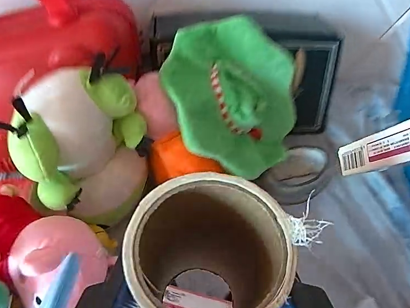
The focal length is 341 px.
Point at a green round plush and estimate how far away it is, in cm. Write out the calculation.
Pixel: (229, 94)
Edges: (207, 22), (265, 170)
Apparent span = √((265 - 207)² + (170 - 22)²) = 159 px
True span ≈ 20.7 cm
Distance from the camera = focal length · true span / apparent span = 341 · 20.7 / 159 = 44.4 cm
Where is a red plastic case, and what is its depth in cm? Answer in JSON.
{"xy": [35, 60], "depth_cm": 34.2}
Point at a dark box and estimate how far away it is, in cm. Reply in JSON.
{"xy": [319, 72], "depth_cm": 48.2}
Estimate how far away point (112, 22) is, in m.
0.38
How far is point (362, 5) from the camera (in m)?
0.61
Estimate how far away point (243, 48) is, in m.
0.43
